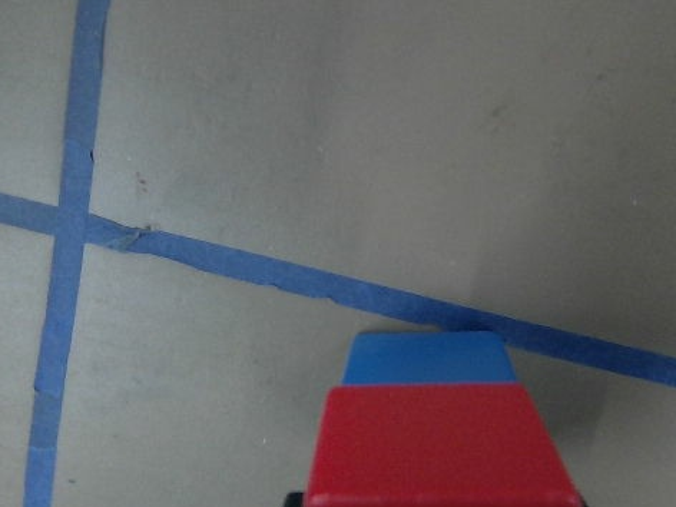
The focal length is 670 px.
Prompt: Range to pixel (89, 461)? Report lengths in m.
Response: Around 0.243 m.

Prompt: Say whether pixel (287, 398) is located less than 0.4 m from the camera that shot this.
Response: yep

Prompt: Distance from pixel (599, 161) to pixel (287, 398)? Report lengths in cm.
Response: About 12.8 cm.

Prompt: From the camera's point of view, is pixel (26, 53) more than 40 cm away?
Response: nope

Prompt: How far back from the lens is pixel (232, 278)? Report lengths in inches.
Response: It's 8.7 in away.

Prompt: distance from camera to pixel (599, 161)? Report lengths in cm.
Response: The camera is 20.0 cm from pixel (599, 161).

